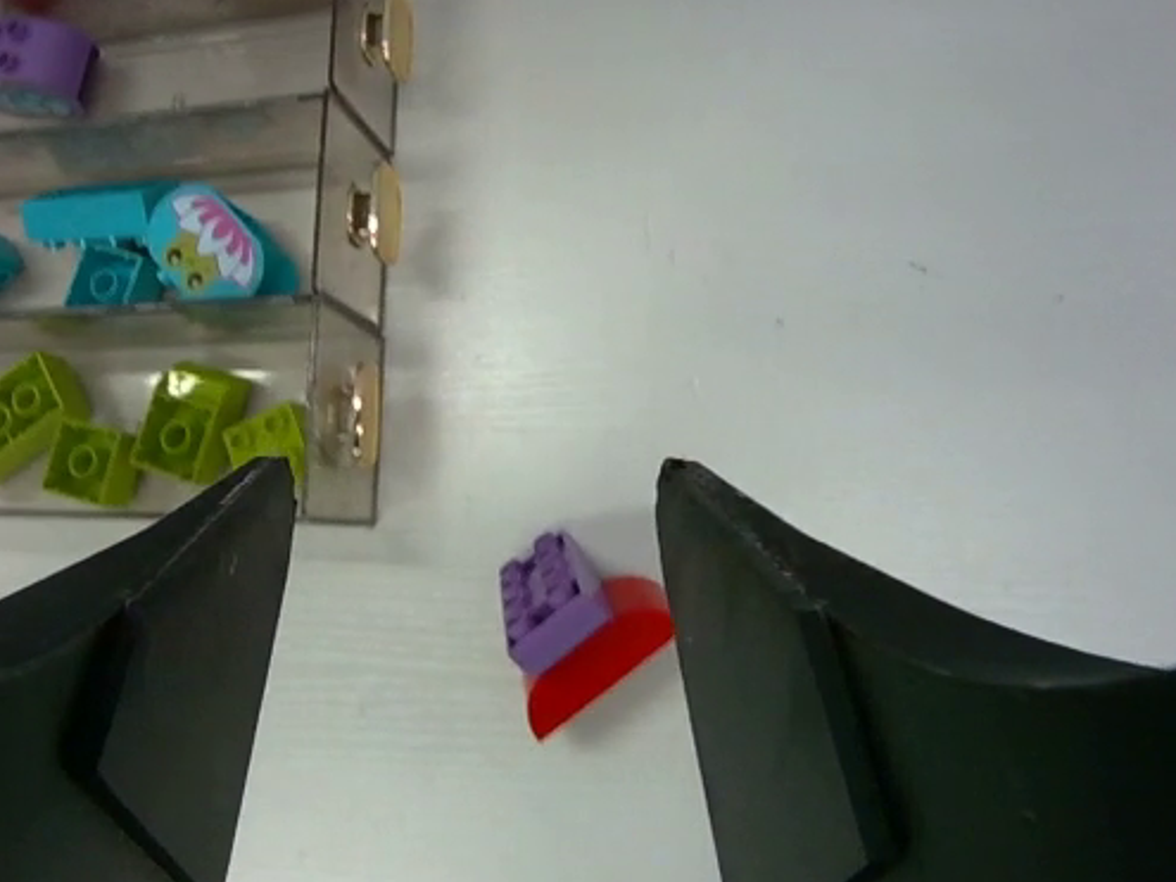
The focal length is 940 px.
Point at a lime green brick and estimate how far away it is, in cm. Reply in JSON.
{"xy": [1, 429], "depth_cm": 40.7}
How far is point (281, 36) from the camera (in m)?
0.435
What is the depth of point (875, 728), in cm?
6.7
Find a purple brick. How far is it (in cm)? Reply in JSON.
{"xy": [557, 607], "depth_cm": 29.6}
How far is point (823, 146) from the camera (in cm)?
35.8
